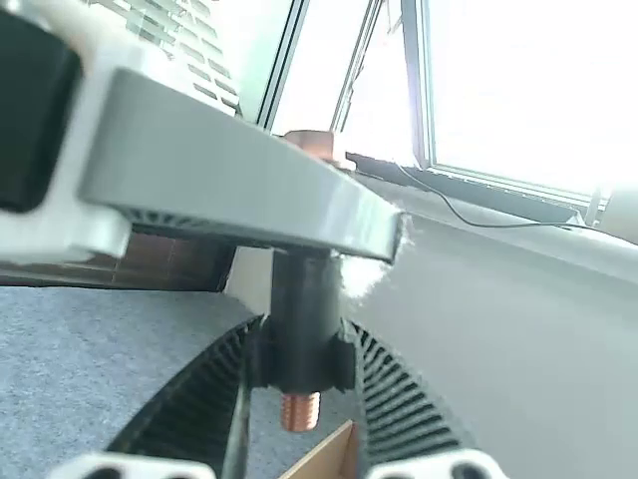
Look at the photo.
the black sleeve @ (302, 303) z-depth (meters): 0.109
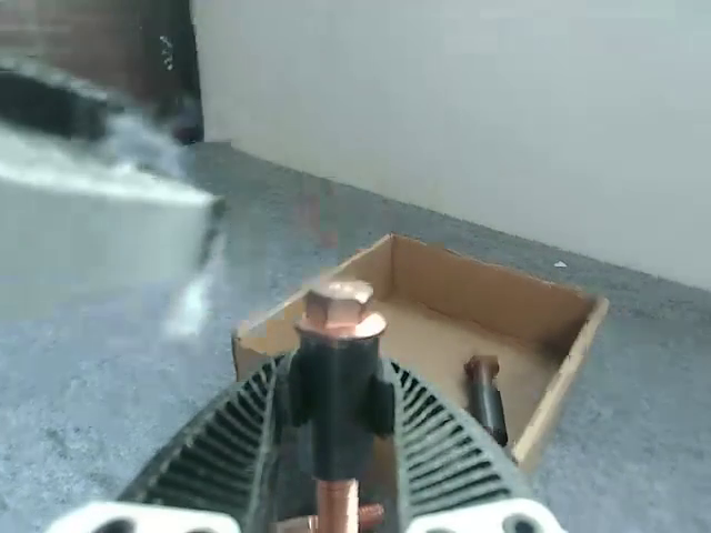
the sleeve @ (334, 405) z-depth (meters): 0.113
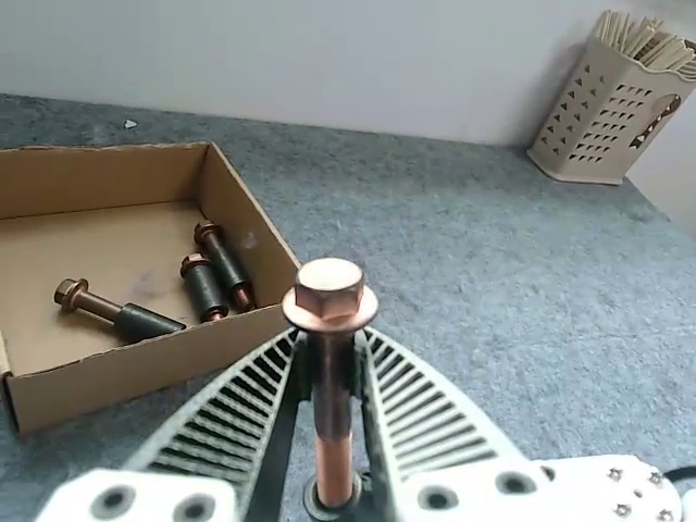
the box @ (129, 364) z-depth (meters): 0.231
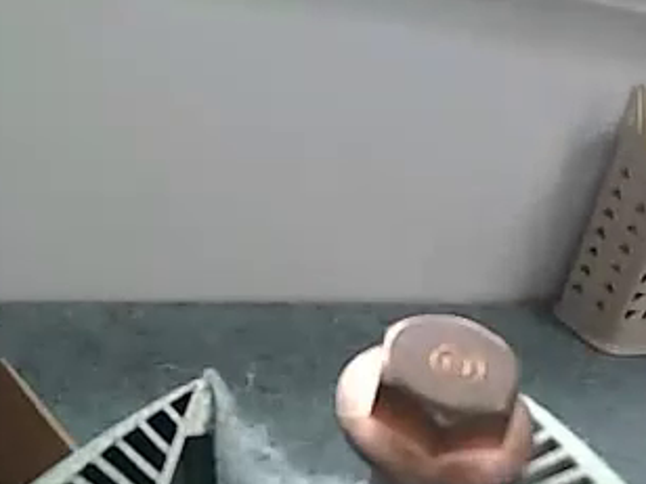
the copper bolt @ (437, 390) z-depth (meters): 0.108
